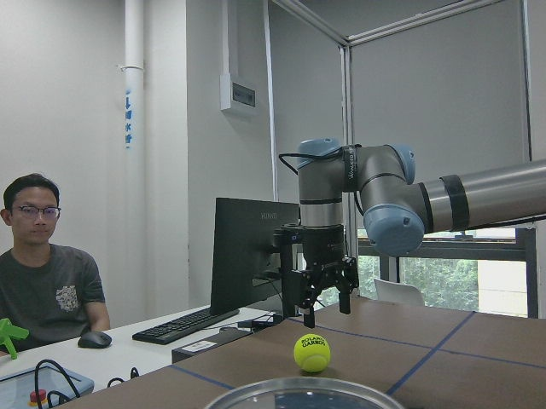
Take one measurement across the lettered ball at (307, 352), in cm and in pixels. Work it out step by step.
Actual size ≈ 6.6 cm
Opposite edges: (293, 352), (329, 352)
Size in pixels = 329 − 293 = 36 px
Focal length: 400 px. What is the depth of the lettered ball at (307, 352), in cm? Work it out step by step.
Distance = focal length × actual size ÷ size in pixels = 400 × 6.6 ÷ 36 = 73.3 cm
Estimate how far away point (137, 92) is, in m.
2.577
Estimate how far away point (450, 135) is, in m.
2.445
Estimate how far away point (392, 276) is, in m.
2.773
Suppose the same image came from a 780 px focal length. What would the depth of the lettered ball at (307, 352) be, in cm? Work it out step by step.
Distance = focal length × actual size ÷ size in pixels = 780 × 6.6 ÷ 36 = 143.0 cm
